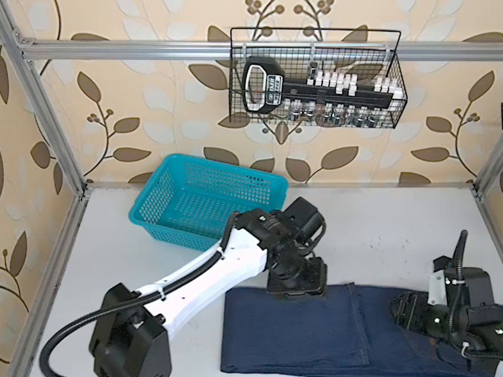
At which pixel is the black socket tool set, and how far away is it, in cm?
(316, 96), 86.0 cm
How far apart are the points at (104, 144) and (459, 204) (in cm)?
101.7
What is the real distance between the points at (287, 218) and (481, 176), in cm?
83.8
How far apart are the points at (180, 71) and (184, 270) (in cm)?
62.8
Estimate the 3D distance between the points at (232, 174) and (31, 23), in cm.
56.5
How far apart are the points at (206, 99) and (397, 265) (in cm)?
62.8
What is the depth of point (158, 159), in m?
1.184
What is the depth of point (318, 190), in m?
1.236
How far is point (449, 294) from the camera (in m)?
0.665
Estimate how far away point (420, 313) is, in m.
0.745
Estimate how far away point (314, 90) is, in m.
0.848
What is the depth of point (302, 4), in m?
0.875
